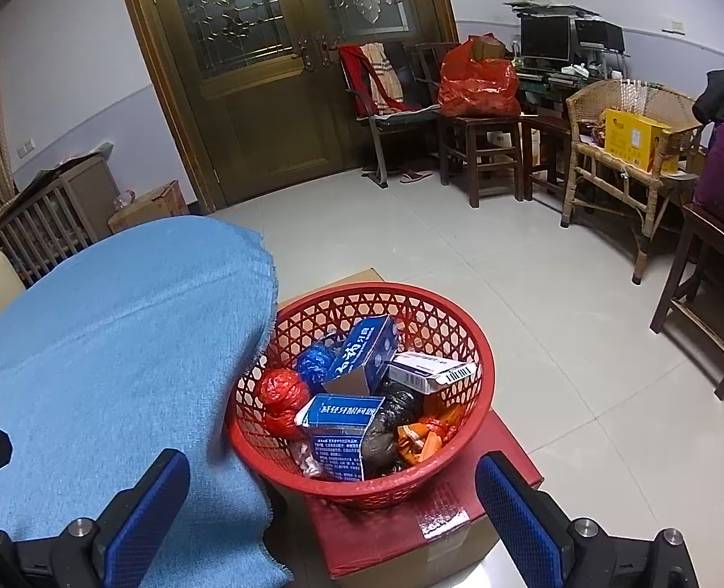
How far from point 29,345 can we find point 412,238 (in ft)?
4.947

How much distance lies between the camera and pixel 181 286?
38.9 centimetres

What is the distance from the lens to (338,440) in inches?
11.51

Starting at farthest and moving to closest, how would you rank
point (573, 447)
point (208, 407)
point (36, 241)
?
point (36, 241) > point (573, 447) > point (208, 407)

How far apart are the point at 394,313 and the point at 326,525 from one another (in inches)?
9.56

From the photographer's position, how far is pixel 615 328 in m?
0.995

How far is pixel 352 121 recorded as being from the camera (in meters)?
2.500

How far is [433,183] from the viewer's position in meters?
2.179

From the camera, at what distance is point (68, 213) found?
1575 mm

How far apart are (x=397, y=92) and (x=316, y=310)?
7.814 feet

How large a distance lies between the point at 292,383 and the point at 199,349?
0.326 ft

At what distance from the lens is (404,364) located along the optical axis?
0.355m

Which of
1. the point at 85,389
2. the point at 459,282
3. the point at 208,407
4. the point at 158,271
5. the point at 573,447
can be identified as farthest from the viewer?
the point at 459,282

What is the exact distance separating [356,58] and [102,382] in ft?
8.318

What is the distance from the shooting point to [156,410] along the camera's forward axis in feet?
0.766

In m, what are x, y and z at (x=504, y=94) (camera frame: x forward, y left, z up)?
(1.419, -0.685, 0.966)

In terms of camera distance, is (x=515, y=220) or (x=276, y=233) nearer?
(x=515, y=220)

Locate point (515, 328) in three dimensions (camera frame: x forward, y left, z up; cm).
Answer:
(108.2, -50.0, -9.7)

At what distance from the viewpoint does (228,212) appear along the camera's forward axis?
248.2 centimetres

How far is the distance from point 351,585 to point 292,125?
8.820 feet

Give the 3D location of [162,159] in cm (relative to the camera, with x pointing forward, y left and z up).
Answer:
(220.1, 141.5, 104.3)

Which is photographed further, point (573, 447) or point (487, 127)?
point (487, 127)

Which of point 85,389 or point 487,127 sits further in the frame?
point 487,127
